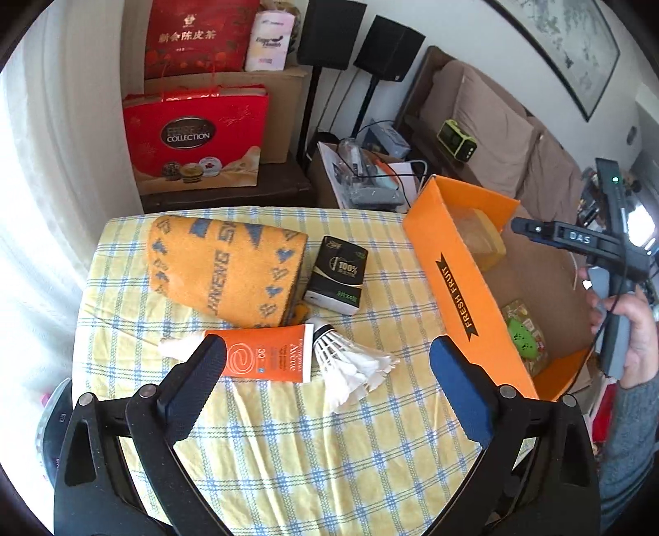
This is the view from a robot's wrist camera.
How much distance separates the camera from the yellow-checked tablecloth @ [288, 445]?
Roughly 0.165m from the viewpoint.
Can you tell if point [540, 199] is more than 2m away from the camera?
Nope.
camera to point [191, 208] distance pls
Point [191, 208] sits about 0.518m away.
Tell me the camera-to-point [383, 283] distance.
I'd estimate 0.289m.
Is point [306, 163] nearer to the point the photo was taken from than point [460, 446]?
Nope.
